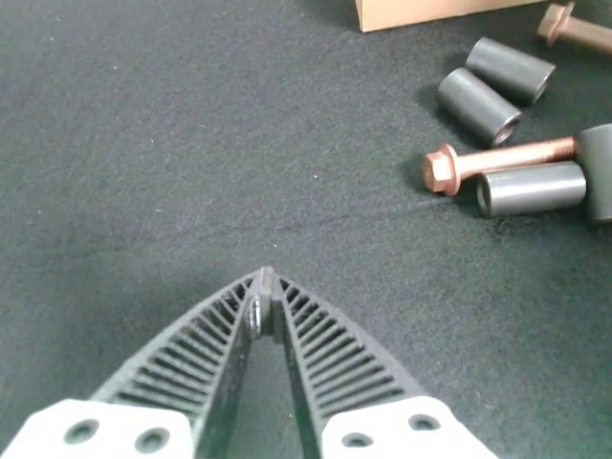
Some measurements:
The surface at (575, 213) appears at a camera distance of 17 cm.
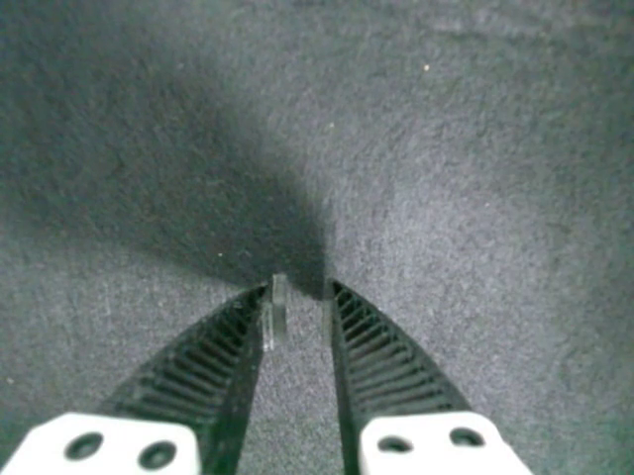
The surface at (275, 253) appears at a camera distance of 12 cm.
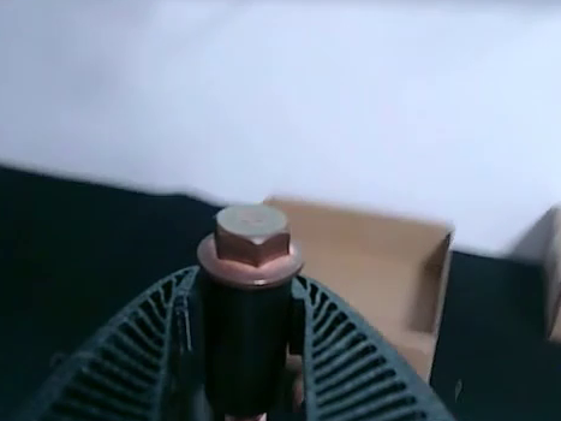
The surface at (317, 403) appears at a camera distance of 9 cm.
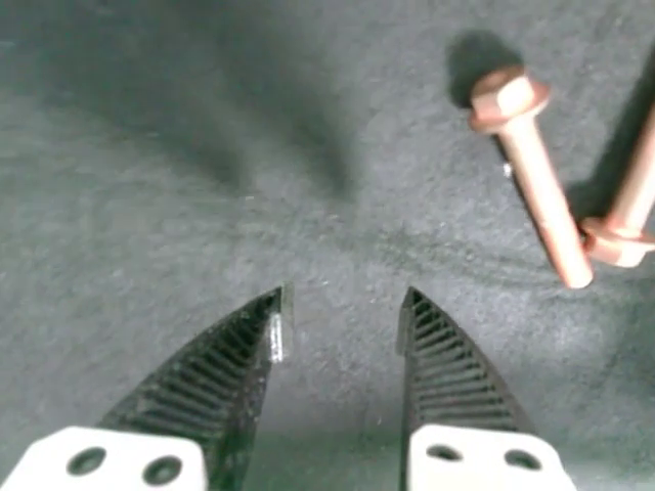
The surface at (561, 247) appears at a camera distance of 15 cm.
